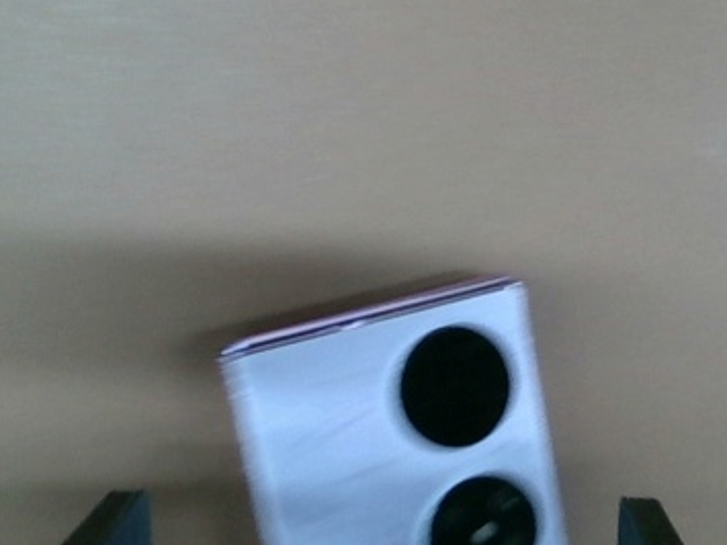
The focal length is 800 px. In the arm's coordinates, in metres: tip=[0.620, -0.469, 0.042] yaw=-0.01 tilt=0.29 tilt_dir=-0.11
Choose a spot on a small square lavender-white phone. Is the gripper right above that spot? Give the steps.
Small square lavender-white phone: pixel (392, 492)
Where the gripper would land: (379, 499)
Gap right in the image ≈ 0.003 m
Gap up in the image ≈ 0.001 m
Image right, in the arm's axes = (cos(yaw), sin(yaw)) = (cos(-0.01), sin(-0.01)) = (1.000, -0.010)
Image up, in the arm's axes = (-sin(yaw), cos(yaw)) = (0.010, 1.000)
Move = gap right × image right + gap up × image up = 0.003 × (1.000, -0.010) + 0.001 × (0.010, 1.000) = (0.003, 0.001) m
New position = tip + move = (0.620, -0.469) + (0.003, 0.001) = (0.623, -0.468) m
Distance to move = √(0.003² + 0.001²) = 0.003 m
Lined up (within 0.02 m)? 0.003 < 0.02, so yes
